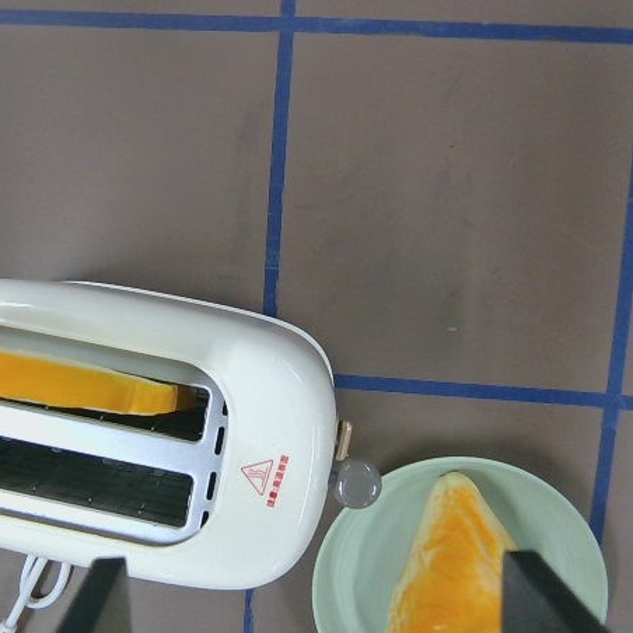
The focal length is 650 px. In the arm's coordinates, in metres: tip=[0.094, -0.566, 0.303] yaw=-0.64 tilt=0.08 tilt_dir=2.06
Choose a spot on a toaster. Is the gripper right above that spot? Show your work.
Toaster: pixel (206, 493)
Spot straight below the gripper: (313, 446)
Offset right in the picture ≈ -0.051 m
Offset up in the picture ≈ -0.024 m
Picture right, in the arm's axes = (cos(yaw), sin(yaw)) = (cos(-0.64), sin(-0.64)) = (0.802, -0.597)
Picture up, in the arm's axes = (-sin(yaw), cos(yaw)) = (0.597, 0.802)
Move = offset right × picture right + offset up × picture up = -0.051 × (0.802, -0.597) + (-0.024) × (0.597, 0.802) = (-0.055, 0.011) m
Target = tip + move = (0.094, -0.566) + (-0.055, 0.011) = (0.039, -0.555) m
Distance to move = √((-0.055)² + 0.011²) = 0.056 m
Lined up (within 0.02 m)? 0.056 ≥ 0.02, so no
